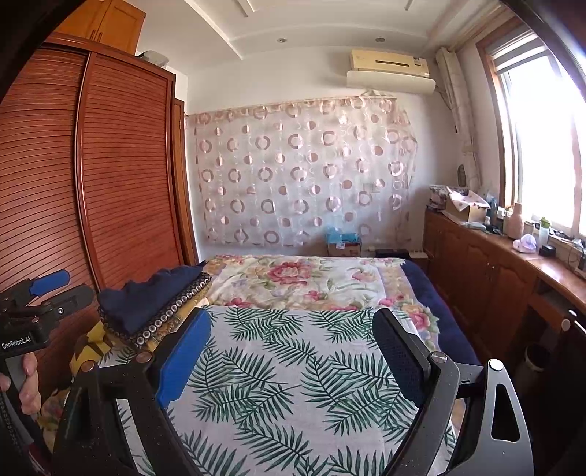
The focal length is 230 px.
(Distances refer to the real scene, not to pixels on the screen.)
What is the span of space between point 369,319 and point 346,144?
5.986 feet

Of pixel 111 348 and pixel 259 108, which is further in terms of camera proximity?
pixel 259 108

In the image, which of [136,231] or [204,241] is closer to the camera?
[136,231]

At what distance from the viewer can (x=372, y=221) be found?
82.02 inches

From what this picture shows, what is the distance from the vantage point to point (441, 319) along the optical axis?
0.837m

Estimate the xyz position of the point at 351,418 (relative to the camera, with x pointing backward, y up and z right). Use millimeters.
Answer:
(-281, -267, 95)

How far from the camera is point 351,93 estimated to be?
1727 millimetres

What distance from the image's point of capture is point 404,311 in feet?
3.100

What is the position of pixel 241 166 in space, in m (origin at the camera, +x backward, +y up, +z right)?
(-2.128, 0.839, -0.500)

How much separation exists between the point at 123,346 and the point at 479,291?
1.762m

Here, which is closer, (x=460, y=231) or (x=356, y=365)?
(x=356, y=365)

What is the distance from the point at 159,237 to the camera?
4.001 feet

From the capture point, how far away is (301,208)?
217.6 centimetres

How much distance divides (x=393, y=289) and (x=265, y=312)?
83.5cm

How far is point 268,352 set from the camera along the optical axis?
0.443 meters

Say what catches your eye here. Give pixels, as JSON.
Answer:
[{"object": "wooden counter", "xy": [512, 257]}, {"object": "window", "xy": [542, 127]}]

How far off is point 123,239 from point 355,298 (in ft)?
3.988

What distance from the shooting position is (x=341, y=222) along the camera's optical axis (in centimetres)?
215.2
